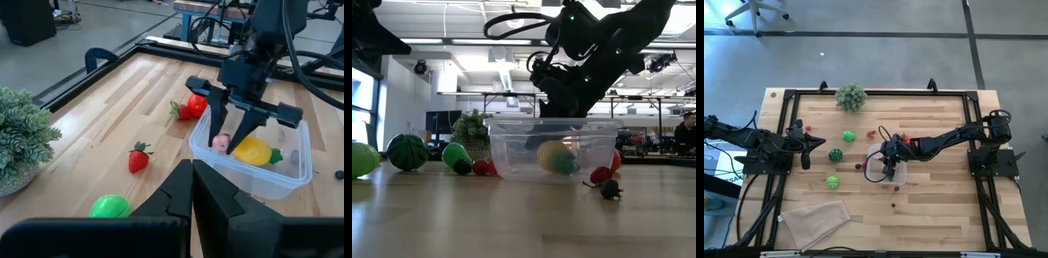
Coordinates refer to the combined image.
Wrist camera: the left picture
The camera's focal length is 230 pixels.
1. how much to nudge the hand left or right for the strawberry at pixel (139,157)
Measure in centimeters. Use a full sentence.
The left/right gap between the gripper fingers and the strawberry at pixel (139,157) measures 6.6cm left.
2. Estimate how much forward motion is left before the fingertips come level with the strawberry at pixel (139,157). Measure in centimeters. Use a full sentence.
In the gripper's forward direction, the gap from the tips to the strawberry at pixel (139,157) measures 23.3cm.
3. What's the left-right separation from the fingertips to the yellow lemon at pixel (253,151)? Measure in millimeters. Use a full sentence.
The left-right offset of the yellow lemon at pixel (253,151) with respect to the end effector is 111mm right.
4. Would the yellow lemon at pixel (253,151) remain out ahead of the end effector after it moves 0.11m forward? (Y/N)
Y.
